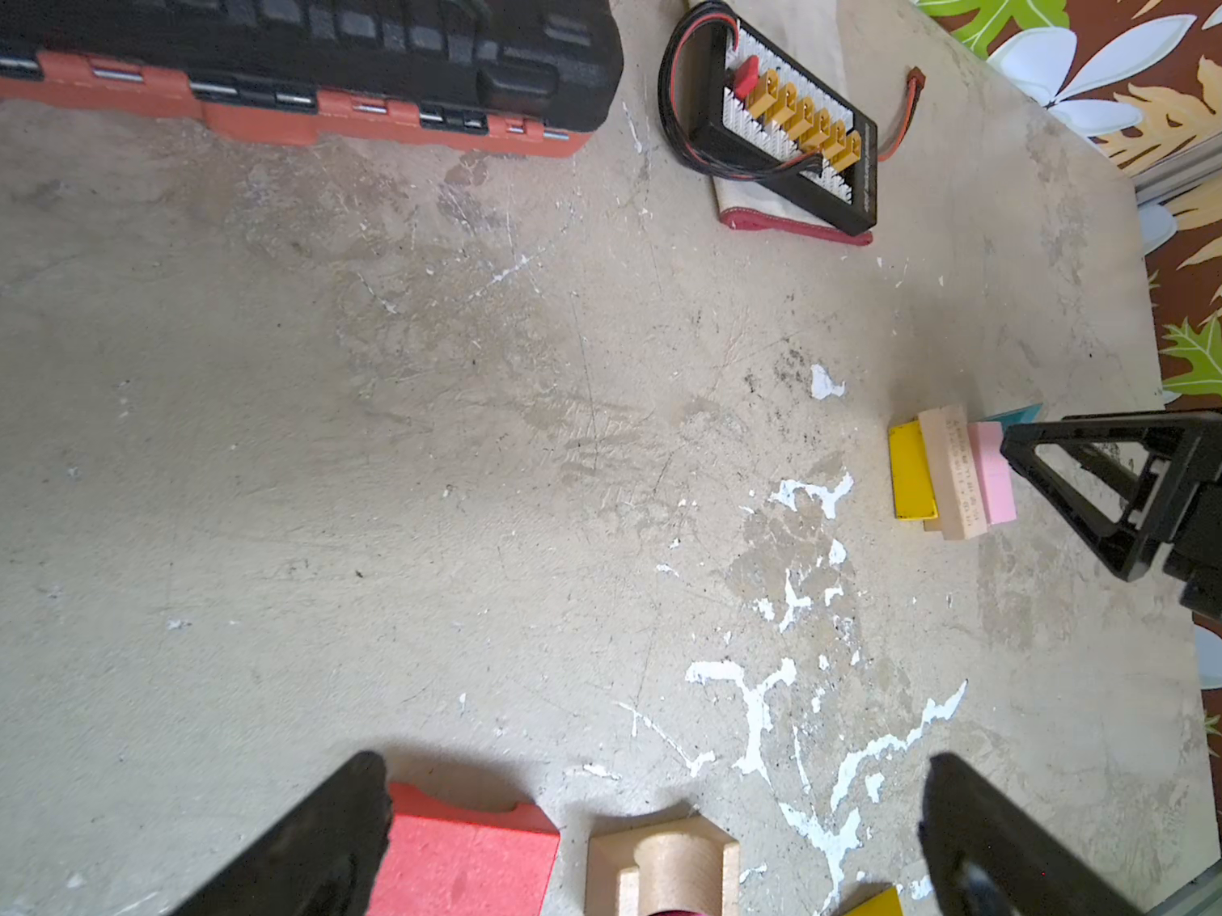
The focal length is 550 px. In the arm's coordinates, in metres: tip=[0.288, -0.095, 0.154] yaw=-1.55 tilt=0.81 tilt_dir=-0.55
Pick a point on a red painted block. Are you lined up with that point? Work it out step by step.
Red painted block: pixel (467, 867)
Going straight down, the gripper lands at: (469, 681)
Offset right in the image ≈ -0.004 m
Offset up in the image ≈ -0.052 m
Image right, in the arm's axes = (cos(yaw), sin(yaw)) = (cos(-1.55), sin(-1.55)) = (0.021, -1.000)
Image up, in the arm's axes = (-sin(yaw), cos(yaw)) = (1.000, 0.021)
Move = offset right * image right + offset up * image up = -0.004 * (0.021, -1.000) + (-0.052) * (1.000, 0.021) = (-0.052, 0.003) m
Target = tip + move = (0.288, -0.095) + (-0.052, 0.003) = (0.236, -0.092) m
Distance to move = sqrt((-0.052)^2 + 0.003^2) = 0.052 m
Lined up (within 0.02 m)? 0.052 >= 0.02, so no
